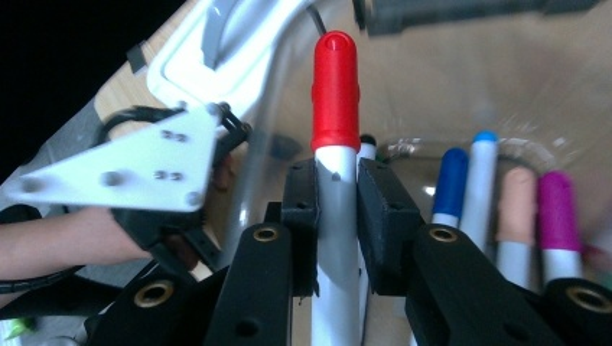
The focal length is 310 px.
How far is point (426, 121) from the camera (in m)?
0.241
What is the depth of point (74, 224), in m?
0.234
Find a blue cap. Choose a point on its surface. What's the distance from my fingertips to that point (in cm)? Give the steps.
Where the fingertips would meet: pixel (330, 191), depth ≈ 11.2 cm
Blue cap: pixel (453, 167), depth ≈ 20.4 cm
Ahead = object depth - fingertip depth = 20.4 - 11.2 = 9.2 cm
Right of the fingertips ≈ 8.8 cm
Down from the fingertips ≈ -1.0 cm
Total distance = √(ahead² + right² + down²) = √(9.2² + 8.8² + (-1.0)²) = 12.8 cm
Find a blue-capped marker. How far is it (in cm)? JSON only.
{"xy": [482, 152], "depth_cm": 20.1}
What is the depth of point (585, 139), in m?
0.200
